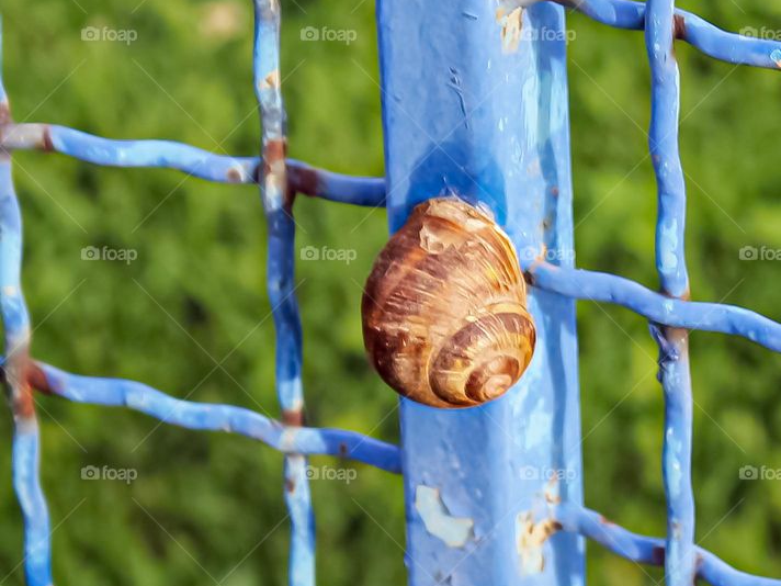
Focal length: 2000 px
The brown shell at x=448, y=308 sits 34.0 cm from the camera.
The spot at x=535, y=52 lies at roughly 34.4 cm from the camera.
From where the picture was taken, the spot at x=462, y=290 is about 33.7 cm away.
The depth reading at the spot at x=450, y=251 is 33.5 cm.
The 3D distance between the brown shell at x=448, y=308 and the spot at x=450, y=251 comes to 1.1 cm.
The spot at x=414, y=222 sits 34.2 cm from the camera.
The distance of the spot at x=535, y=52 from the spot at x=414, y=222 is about 3.6 cm.
